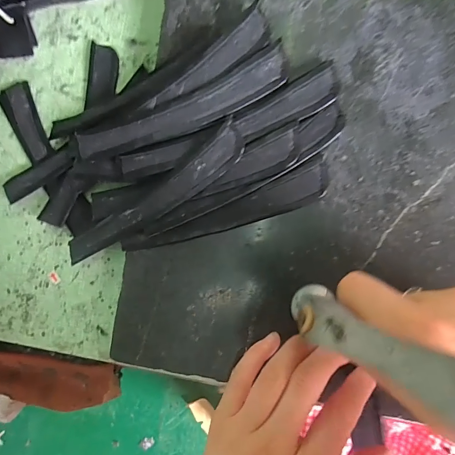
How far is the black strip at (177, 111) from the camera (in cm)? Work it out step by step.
Endpoints: (82, 158), (284, 65)
Real span ~ 16.1 cm
Apparent span = sqrt((284 - 82)**2 + (158 - 65)**2) = 222 px
Focal length ~ 340 px
Distance from the camera = focal length * real span / apparent span = 340 * 16.1 / 222 = 24.7 cm
